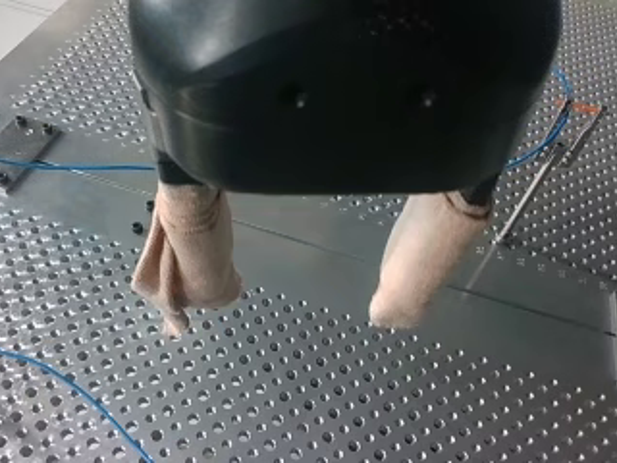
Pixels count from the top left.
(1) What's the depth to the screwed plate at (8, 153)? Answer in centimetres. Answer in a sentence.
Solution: The estimated depth of the screwed plate at (8, 153) from the camera is 57 centimetres.
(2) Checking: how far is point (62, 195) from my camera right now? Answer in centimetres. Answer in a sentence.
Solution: The depth of point (62, 195) is 55 centimetres.
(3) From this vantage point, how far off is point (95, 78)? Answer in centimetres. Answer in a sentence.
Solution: Looking through the camera, point (95, 78) is about 68 centimetres away.
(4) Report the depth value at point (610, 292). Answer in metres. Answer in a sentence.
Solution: Point (610, 292) has a depth from the camera of 0.57 metres.
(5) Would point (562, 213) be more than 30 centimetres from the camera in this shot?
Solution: Yes.
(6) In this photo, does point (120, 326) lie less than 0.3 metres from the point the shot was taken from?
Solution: No.
